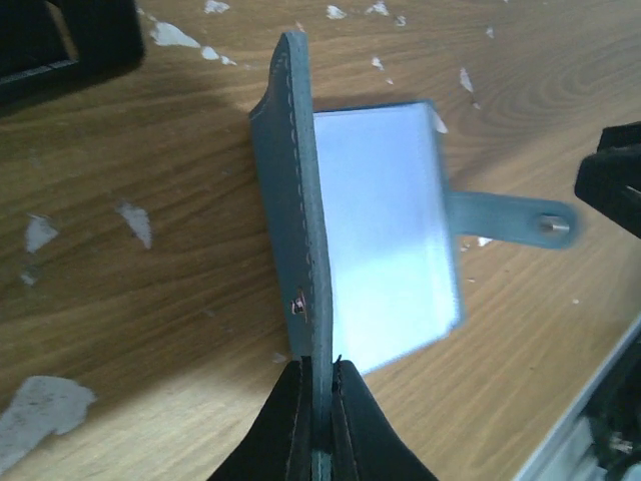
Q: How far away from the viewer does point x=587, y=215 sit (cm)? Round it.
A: 27 centimetres
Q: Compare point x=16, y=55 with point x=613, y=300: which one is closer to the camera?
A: Point x=16, y=55
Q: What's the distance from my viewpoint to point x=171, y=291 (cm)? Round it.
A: 12 centimetres
